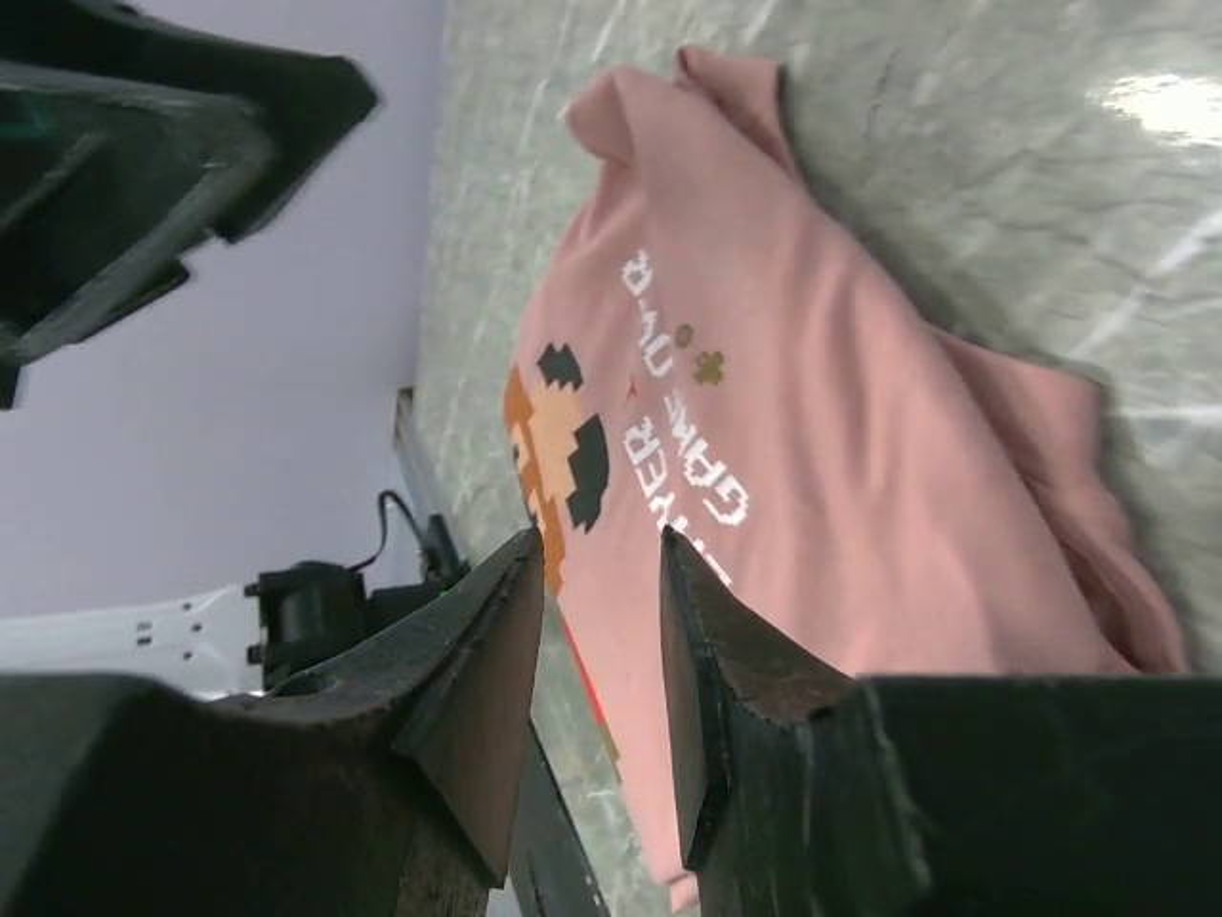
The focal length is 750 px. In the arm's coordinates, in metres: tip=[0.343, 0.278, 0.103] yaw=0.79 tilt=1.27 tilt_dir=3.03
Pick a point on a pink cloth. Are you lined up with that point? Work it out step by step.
Pink cloth: at (728, 381)
Going straight down, the gripper lands at: (854, 529)
Offset right in the picture ≈ -0.041 m
Offset up in the picture ≈ 0.037 m
Picture right, in the arm's axes = (cos(yaw), sin(yaw)) = (cos(0.79), sin(0.79)) = (0.704, 0.710)
Picture up, in the arm's axes = (-sin(yaw), cos(yaw)) = (-0.710, 0.704)
Move = offset right × picture right + offset up × picture up = -0.041 × (0.704, 0.710) + 0.037 × (-0.710, 0.704) = (-0.055, -0.003) m
New position = tip + move = (0.343, 0.278) + (-0.055, -0.003) = (0.288, 0.275) m
Distance to move = √((-0.055)² + (-0.003)²) = 0.055 m
Lined up (within 0.02 m)? 0.055 ≥ 0.02, so no
